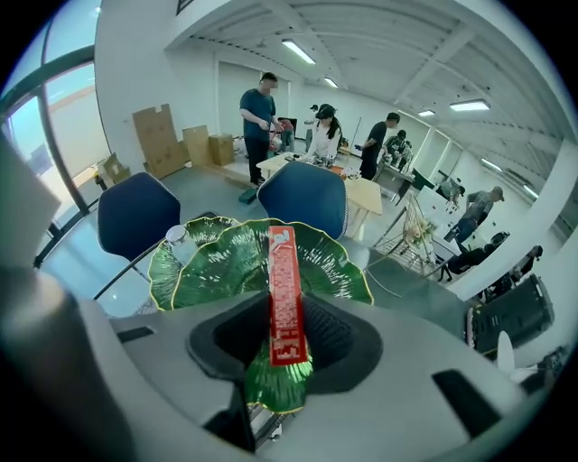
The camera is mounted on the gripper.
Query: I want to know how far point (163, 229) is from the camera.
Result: Approximately 0.61 m.
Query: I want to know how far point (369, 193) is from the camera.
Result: Approximately 1.36 m.
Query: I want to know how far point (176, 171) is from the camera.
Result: Approximately 2.21 m.
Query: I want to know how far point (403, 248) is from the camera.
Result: Approximately 1.50 m.
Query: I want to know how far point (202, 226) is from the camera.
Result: Approximately 0.26 m.
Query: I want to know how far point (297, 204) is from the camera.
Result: Approximately 0.64 m.
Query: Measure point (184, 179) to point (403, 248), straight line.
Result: I get 3.67 m.
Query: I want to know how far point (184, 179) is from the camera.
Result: I'd estimate 2.07 m.
